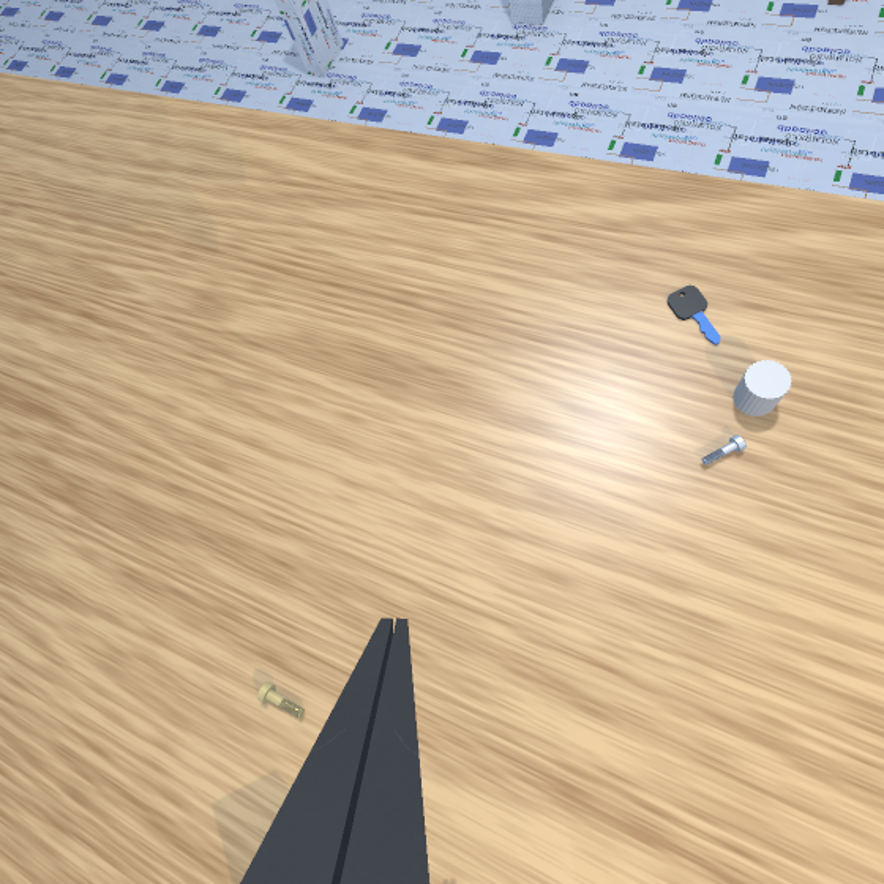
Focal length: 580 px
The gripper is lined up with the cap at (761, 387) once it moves 0.187 m to the right and 0.036 m up.
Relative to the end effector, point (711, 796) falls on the right.
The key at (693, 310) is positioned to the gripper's right.
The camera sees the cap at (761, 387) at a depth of 0.323 m.
